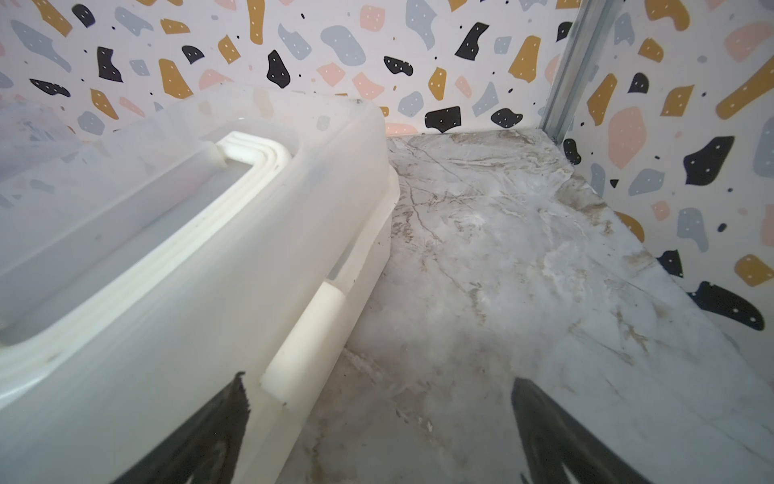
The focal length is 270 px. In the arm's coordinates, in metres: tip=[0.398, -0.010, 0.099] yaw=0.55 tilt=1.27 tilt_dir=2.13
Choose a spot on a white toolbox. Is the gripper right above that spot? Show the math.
White toolbox: at (168, 251)
Spot straight below the gripper: (388, 453)
Gap right in the image: about -0.081 m
Gap up in the image: about 0.037 m
Image right, in the arm's axes = (cos(yaw), sin(yaw)) = (cos(0.55), sin(0.55)) = (0.853, 0.523)
Image up, in the arm's axes = (-sin(yaw), cos(yaw)) = (-0.523, 0.853)
Move = gap right * image right + gap up * image up = -0.081 * (0.853, 0.523) + 0.037 * (-0.523, 0.853) = (-0.088, -0.011) m
Target = tip + move = (0.398, -0.010) + (-0.088, -0.011) = (0.310, -0.021) m
Length of the move = sqrt((-0.088)^2 + (-0.011)^2) = 0.089 m
Lined up (within 0.02 m)? 0.089 >= 0.02, so no
